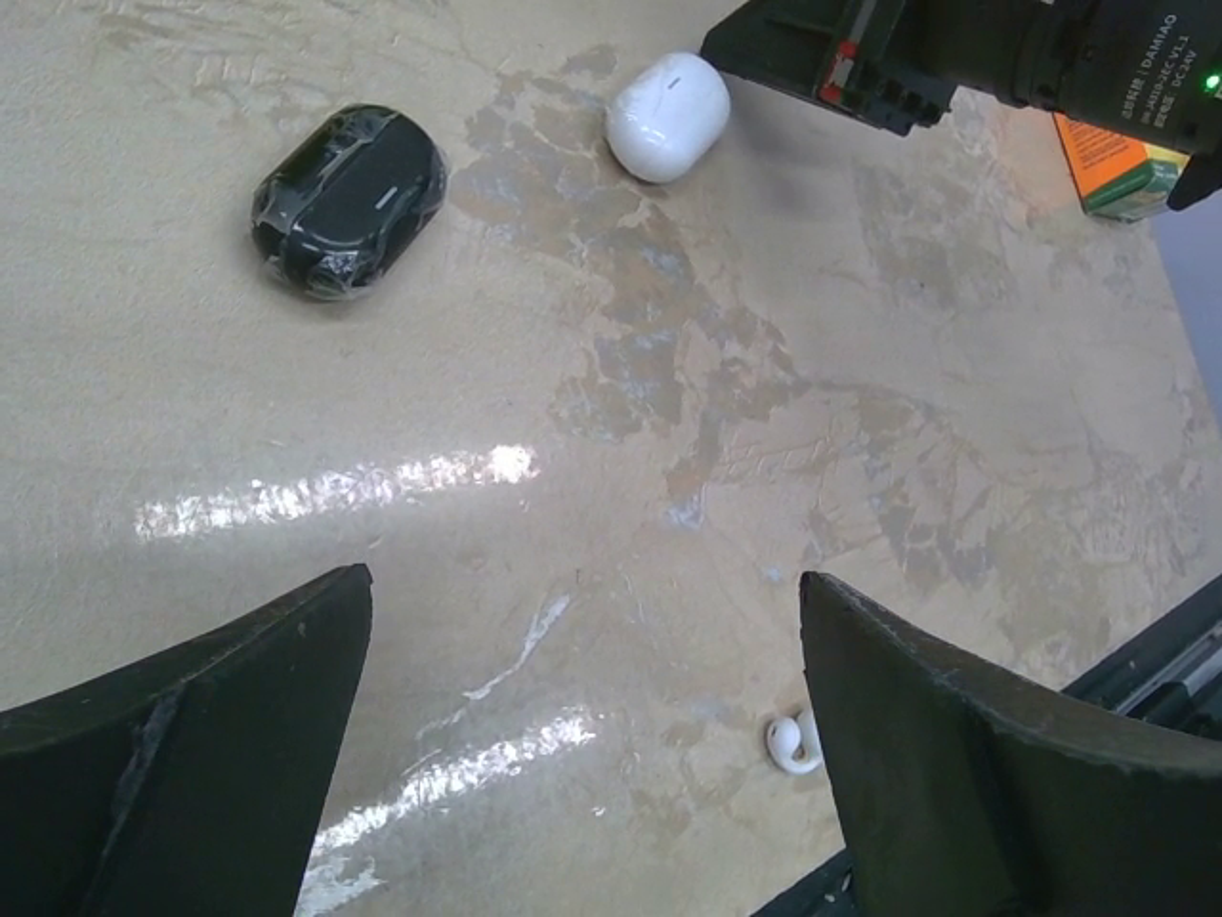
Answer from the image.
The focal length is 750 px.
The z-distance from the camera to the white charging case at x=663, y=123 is 0.282 metres.
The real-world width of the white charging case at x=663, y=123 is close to 0.038 metres.
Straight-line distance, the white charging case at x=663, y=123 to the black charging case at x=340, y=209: 0.136 metres.
